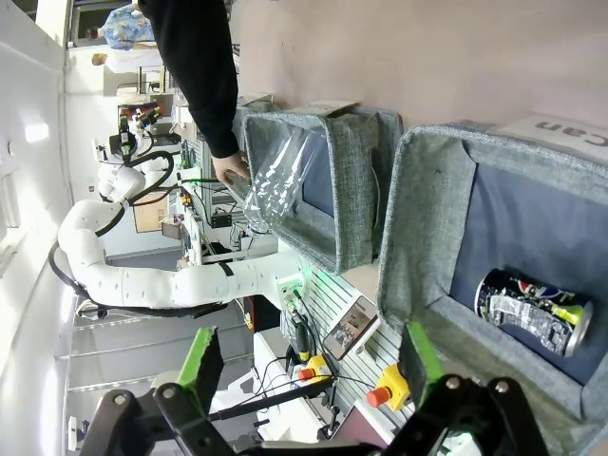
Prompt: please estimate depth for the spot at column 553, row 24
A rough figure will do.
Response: about 21 centimeters

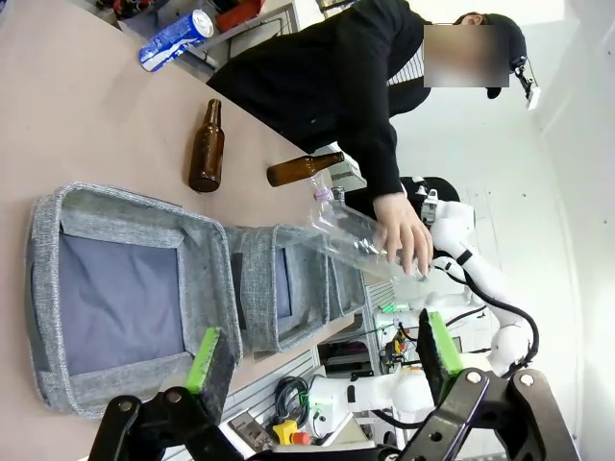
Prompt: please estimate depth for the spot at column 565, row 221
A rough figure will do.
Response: about 278 centimeters

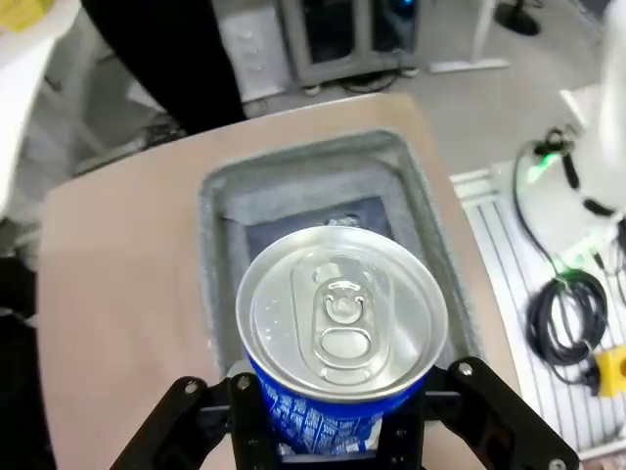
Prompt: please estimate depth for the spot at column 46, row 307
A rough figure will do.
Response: about 40 centimeters

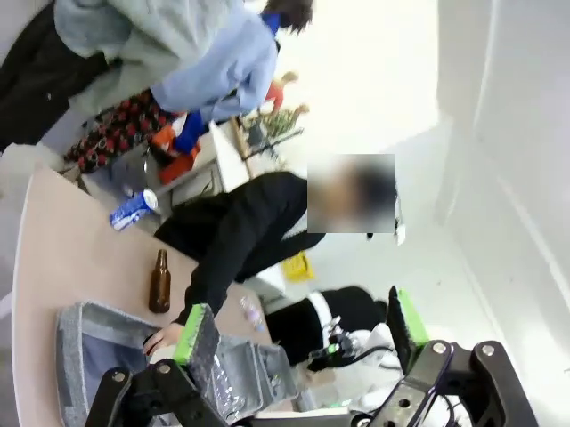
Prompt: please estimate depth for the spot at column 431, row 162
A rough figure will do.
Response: about 277 centimeters

